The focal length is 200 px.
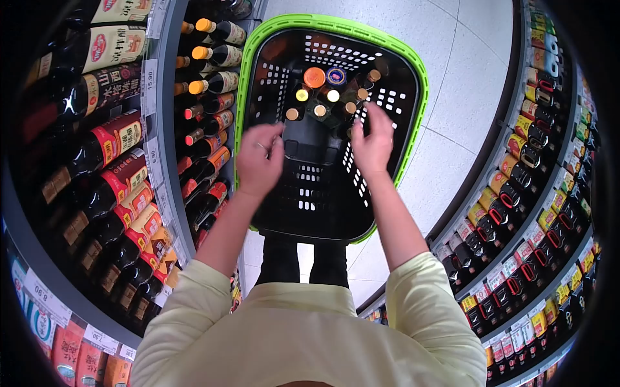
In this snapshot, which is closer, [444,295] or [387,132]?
[444,295]

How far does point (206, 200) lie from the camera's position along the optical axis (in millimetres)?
647

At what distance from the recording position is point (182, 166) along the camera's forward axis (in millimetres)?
432

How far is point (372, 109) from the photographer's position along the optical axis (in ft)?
1.070

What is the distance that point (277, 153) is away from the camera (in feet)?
1.057

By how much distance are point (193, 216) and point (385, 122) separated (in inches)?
25.18

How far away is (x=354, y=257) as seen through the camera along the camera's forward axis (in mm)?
1309

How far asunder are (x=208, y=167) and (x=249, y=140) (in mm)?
341

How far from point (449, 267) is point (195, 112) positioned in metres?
1.423

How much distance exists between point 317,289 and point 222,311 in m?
0.263

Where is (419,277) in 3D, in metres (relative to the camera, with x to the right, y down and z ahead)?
(0.173, 0.123, 0.250)

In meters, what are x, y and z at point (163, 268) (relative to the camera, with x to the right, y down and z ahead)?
(-0.365, 0.181, 0.379)

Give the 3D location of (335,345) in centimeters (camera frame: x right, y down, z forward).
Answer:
(3.6, 18.7, 19.6)

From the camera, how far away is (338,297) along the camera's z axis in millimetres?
463

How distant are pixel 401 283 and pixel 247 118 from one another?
1.318ft

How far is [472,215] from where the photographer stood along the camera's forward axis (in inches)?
32.67

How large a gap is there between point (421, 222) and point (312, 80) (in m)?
1.068

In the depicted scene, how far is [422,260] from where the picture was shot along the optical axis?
0.271 meters

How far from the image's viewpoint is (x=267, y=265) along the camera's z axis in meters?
0.564
